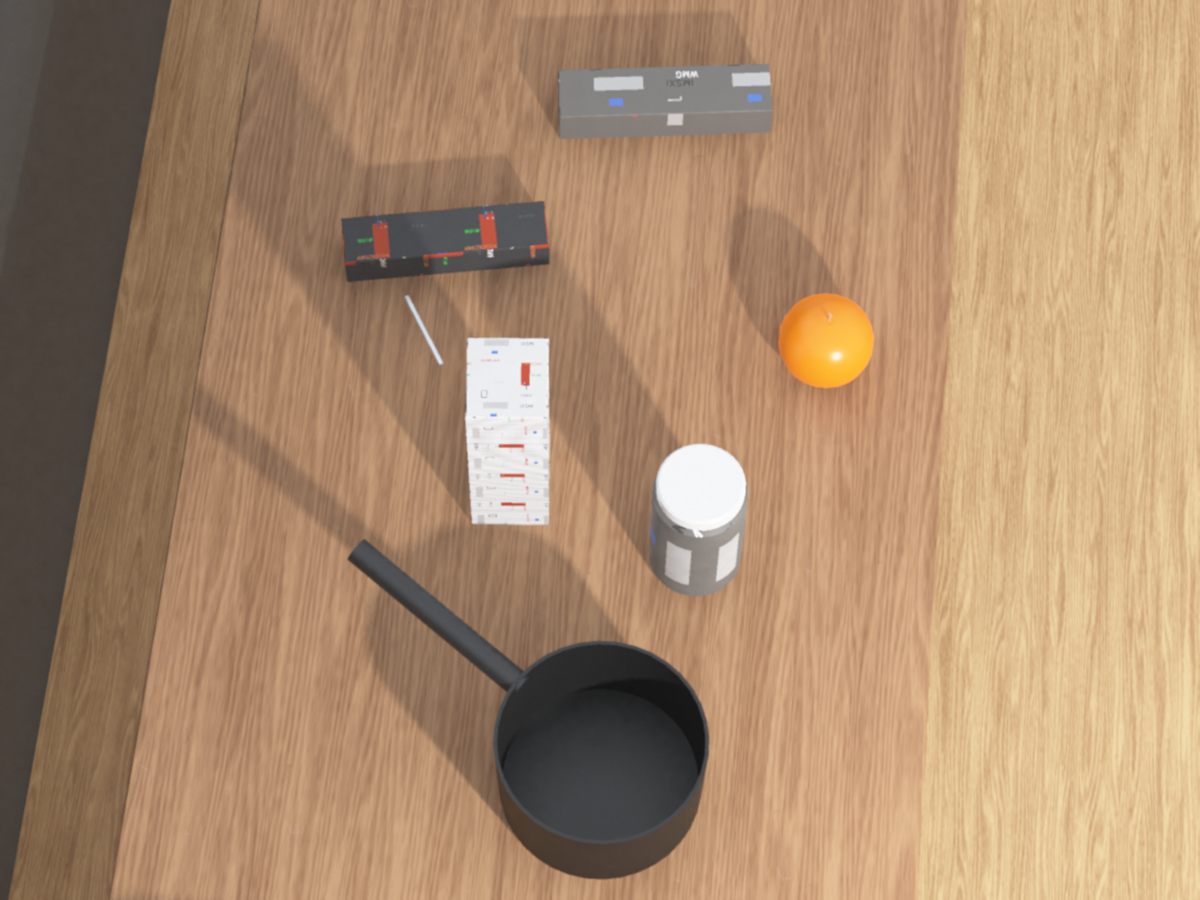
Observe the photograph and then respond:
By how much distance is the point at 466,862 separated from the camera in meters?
2.646

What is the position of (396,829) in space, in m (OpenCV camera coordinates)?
(-0.164, 0.306, 2.657)

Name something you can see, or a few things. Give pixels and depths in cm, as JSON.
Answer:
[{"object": "pot", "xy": [580, 741], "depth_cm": 268.7}]

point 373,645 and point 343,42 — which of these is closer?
point 373,645

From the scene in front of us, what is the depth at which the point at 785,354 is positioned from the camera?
2.797m

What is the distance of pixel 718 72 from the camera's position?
292.5cm

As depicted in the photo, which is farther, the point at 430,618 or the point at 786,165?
the point at 786,165

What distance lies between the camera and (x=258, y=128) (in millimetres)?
2941

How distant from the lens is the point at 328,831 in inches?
104.57

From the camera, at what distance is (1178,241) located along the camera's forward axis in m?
3.686

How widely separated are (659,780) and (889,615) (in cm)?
24.2

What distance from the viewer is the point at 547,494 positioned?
2720 millimetres

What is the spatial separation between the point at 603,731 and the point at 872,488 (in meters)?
0.318

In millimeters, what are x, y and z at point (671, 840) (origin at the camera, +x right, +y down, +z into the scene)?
(57, 310, 2618)

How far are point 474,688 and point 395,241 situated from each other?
408mm

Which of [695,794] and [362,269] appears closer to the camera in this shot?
[695,794]

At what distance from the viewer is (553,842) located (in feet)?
8.464

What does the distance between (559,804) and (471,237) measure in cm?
51.3
